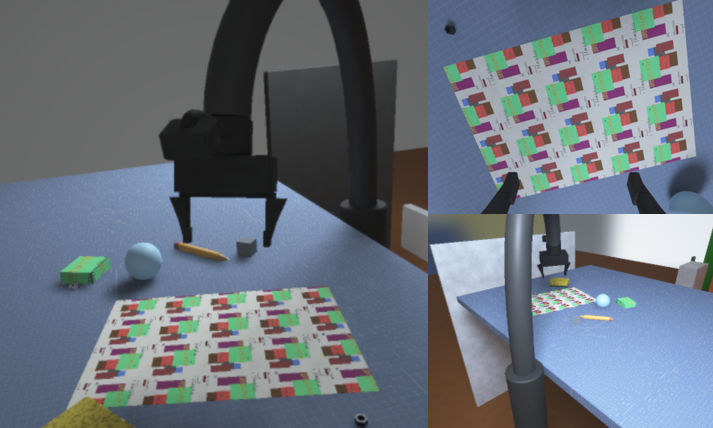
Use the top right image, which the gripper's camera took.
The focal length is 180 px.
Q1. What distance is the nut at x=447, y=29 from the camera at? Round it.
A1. 21 centimeters

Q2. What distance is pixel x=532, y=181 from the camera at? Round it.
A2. 27 centimeters

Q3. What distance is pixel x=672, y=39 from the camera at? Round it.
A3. 22 centimeters

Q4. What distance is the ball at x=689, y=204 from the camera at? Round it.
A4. 24 centimeters

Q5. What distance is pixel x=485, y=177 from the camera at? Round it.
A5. 26 centimeters

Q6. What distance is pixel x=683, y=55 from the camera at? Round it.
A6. 22 centimeters

